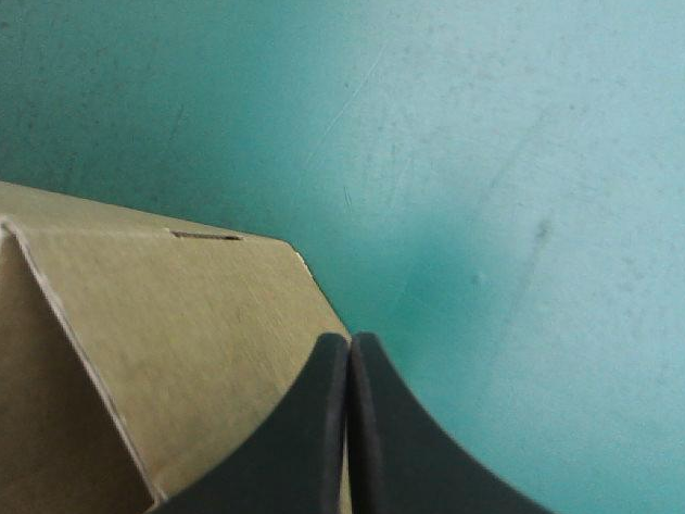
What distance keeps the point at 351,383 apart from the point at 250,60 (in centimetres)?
22.5

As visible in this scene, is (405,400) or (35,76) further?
(35,76)

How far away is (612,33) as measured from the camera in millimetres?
248

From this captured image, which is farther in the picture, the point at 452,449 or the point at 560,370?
the point at 560,370

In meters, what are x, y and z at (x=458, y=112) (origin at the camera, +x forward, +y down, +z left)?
(0.263, -0.071, -0.057)

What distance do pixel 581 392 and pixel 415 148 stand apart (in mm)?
142

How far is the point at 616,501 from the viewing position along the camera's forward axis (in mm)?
261

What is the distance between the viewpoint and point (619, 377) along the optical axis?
10.13 inches

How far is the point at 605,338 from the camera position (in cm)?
25.7

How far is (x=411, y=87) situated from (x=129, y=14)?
0.522 feet

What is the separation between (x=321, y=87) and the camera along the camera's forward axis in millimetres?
274

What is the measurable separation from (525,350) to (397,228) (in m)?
0.09

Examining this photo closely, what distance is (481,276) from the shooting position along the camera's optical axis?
10.45 inches

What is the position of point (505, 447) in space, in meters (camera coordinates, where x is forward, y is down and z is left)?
(0.268, 0.092, -0.079)

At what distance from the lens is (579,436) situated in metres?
0.26

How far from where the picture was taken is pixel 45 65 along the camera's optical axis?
298 mm

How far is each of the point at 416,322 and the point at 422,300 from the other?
1.2cm

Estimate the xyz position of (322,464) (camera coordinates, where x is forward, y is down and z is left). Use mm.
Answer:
(72, 27, 3)

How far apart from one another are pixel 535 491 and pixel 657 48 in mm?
217

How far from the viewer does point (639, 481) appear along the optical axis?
0.26 meters

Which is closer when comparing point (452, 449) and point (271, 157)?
point (452, 449)
